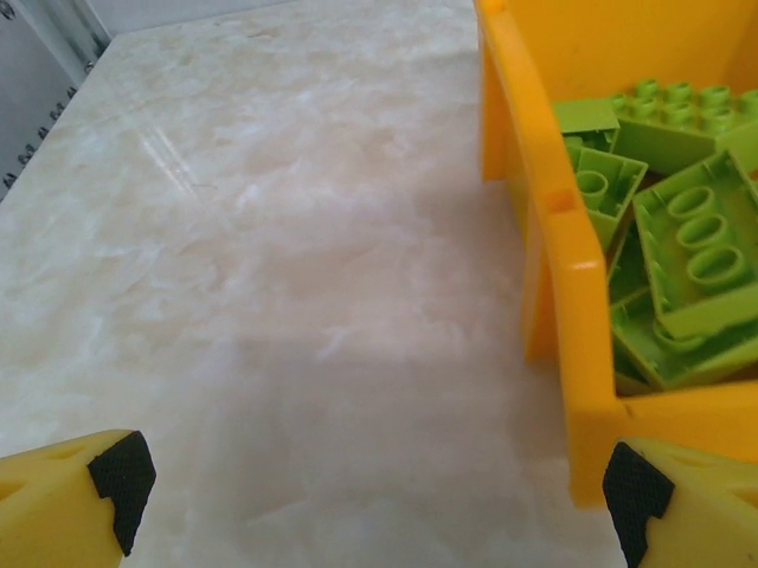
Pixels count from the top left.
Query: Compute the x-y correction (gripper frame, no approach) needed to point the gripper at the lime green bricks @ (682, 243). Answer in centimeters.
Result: right by 9.0, then up by 2.4
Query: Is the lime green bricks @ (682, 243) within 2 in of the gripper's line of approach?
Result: no
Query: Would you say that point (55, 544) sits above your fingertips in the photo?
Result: no
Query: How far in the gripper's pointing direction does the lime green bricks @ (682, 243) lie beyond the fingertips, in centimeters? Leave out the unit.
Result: 5.9
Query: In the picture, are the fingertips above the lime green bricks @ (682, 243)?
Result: no
